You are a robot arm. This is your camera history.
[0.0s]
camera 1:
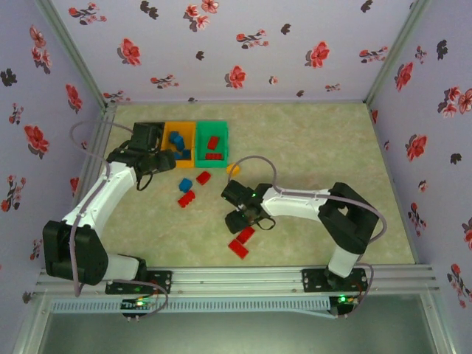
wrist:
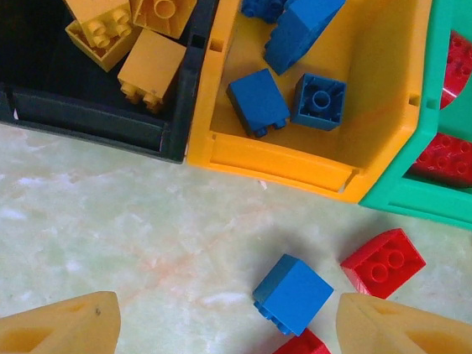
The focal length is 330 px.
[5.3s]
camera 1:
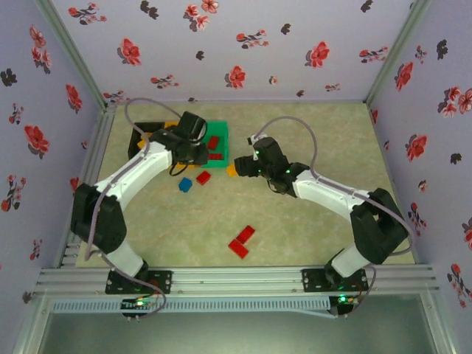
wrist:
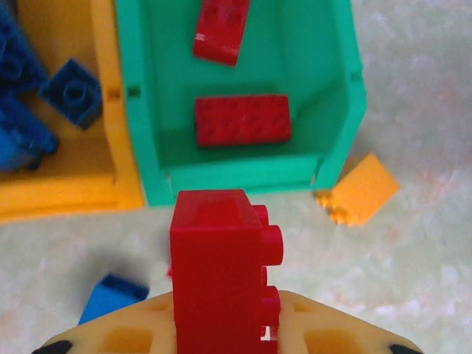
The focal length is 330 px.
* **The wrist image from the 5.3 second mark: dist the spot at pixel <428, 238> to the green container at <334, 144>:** 13.2 centimeters.
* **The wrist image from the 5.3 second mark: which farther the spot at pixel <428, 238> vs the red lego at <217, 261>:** The spot at pixel <428, 238>.
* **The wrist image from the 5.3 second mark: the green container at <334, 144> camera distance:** 19.1 centimeters.
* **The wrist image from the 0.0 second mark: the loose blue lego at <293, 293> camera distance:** 21.1 centimeters.
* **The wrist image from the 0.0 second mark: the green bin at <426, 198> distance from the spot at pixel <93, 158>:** 22.9 centimeters.
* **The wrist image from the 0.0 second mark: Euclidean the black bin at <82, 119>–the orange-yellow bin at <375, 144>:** 17.8 centimeters.
